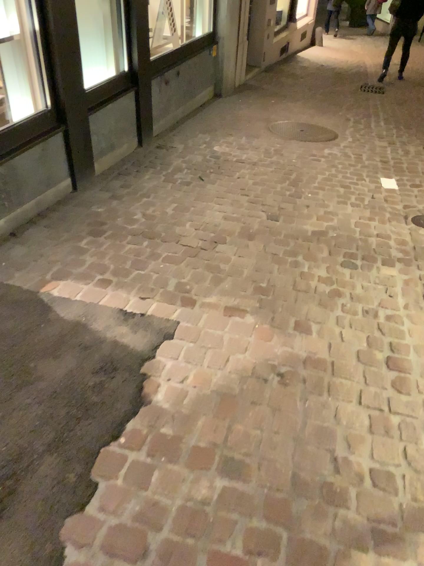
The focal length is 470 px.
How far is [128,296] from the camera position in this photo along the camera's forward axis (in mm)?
2102

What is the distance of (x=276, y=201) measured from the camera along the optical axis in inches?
125

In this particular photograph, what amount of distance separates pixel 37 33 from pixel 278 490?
258 cm

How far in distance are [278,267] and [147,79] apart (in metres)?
2.23

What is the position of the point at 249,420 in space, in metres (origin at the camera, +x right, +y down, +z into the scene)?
(0.13, 0.48, 1.56)

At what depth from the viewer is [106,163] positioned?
11.3 ft

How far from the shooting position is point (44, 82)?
2684 mm

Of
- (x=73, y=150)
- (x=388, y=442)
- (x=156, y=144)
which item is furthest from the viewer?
(x=156, y=144)

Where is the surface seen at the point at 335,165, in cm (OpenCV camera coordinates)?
(104, -92, 389)

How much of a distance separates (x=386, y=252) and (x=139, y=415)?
1.78 meters

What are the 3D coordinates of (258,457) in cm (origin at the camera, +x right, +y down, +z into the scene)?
(15, 55, 143)

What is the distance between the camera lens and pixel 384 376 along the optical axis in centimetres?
179

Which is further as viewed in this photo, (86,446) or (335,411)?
(335,411)

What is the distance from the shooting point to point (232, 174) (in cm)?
352

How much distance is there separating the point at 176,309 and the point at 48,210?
124 centimetres

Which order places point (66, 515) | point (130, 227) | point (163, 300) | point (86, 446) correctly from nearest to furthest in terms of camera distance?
1. point (66, 515)
2. point (86, 446)
3. point (163, 300)
4. point (130, 227)

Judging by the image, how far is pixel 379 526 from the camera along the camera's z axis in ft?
4.19

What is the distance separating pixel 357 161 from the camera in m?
4.03

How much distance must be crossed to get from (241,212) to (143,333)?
135cm

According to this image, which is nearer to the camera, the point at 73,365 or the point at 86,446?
the point at 86,446

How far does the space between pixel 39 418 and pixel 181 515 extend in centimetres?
56

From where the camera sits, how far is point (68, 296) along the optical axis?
2.07 metres

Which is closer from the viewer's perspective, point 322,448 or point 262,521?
point 262,521
